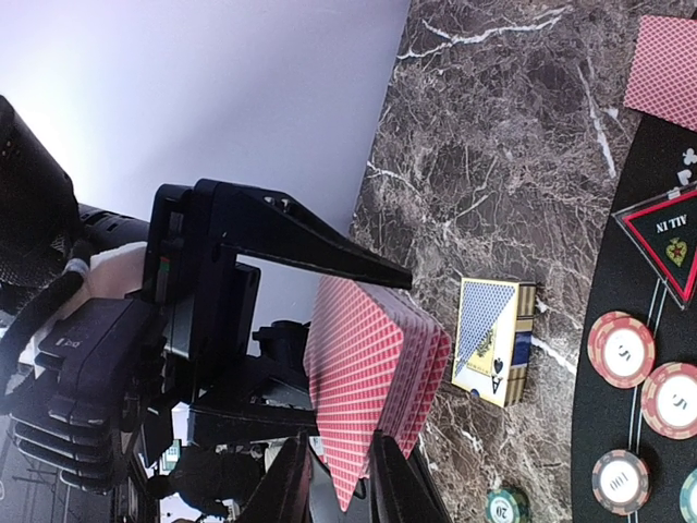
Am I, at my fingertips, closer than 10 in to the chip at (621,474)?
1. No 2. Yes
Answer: 2. Yes
